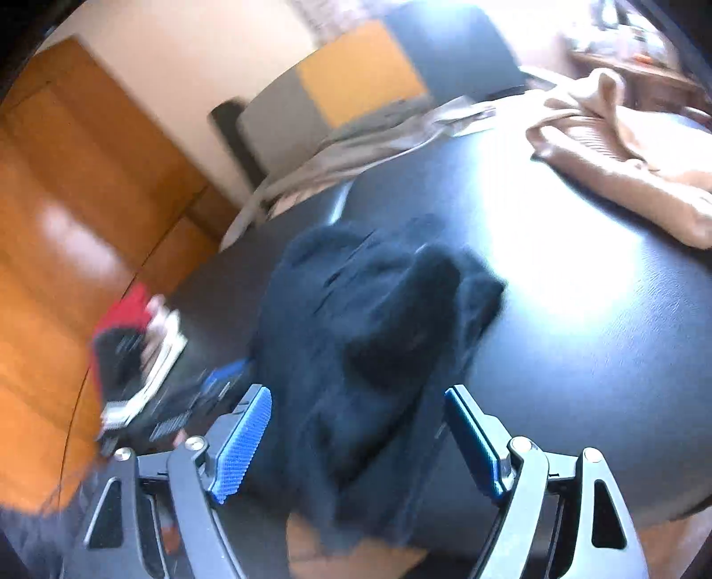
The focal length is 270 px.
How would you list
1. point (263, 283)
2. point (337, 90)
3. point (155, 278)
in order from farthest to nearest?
point (155, 278) > point (337, 90) > point (263, 283)

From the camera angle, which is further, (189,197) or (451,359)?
(189,197)

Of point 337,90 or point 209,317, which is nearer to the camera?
point 209,317

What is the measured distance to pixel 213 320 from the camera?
47.7 centimetres

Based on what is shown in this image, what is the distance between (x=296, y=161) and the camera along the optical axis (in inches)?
38.93

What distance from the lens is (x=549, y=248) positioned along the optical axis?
0.618ft

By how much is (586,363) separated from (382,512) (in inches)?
6.51

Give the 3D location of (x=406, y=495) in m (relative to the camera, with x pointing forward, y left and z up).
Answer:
(0.143, -0.033, -0.117)

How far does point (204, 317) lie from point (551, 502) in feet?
2.01

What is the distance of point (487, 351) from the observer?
0.18 meters

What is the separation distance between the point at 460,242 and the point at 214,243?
138.9cm

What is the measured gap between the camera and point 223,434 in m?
0.08

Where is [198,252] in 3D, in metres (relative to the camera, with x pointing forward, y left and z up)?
(1.213, 0.804, 0.297)

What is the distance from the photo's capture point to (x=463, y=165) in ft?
1.06

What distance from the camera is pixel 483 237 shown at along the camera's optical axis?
0.774ft

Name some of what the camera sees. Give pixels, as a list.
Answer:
- wooden wardrobe (67,201)

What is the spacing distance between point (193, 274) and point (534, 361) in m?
0.96

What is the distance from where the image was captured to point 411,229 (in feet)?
0.97
